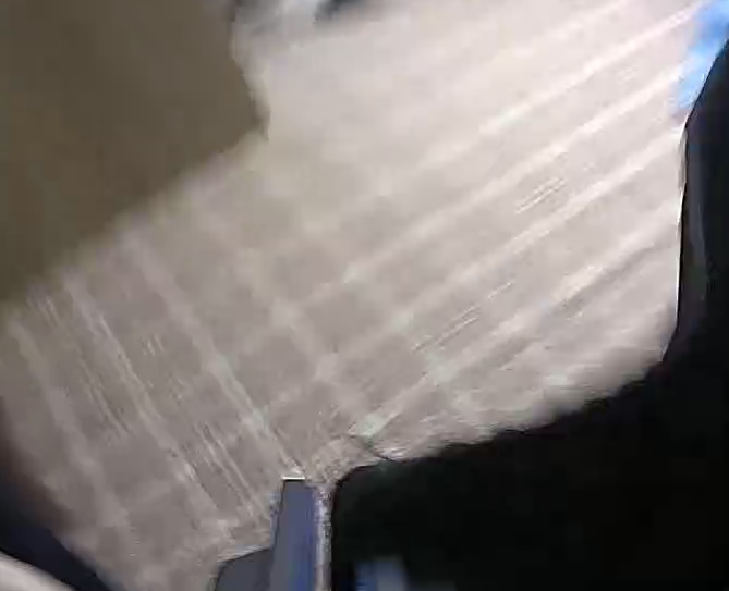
The z-distance from the camera to the surface at 235,465 is 33.8 centimetres.
Seen from the camera, the surface at 378,292 lies at a depth of 37.4 centimetres.
The distance from the camera to the surface at 366,380 is 35.2 centimetres.
In this photo, of the surface at 177,519 and the surface at 237,271, the more distant one is the surface at 237,271.
The image puts the surface at 483,296 at a depth of 36.6 centimetres.
